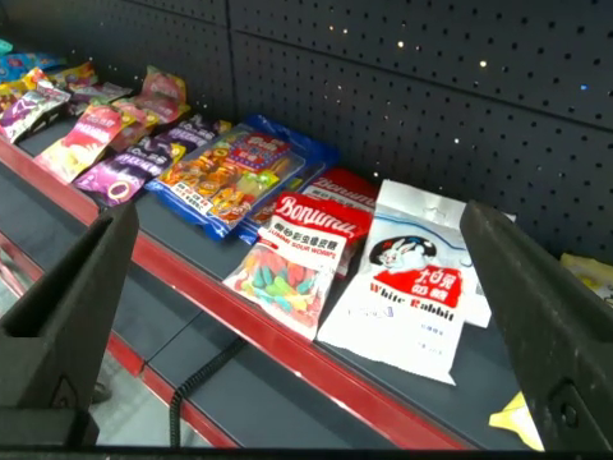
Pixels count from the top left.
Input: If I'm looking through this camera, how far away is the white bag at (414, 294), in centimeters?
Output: 46.2 cm, roughly.
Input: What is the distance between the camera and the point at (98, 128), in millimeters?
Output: Approximately 678 mm.
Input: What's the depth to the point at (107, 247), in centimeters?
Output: That's 10.1 cm.
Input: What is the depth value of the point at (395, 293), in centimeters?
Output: 46.3 cm.
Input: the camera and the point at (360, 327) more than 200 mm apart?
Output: yes
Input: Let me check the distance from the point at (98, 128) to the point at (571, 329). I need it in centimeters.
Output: My estimate is 74.1 cm.
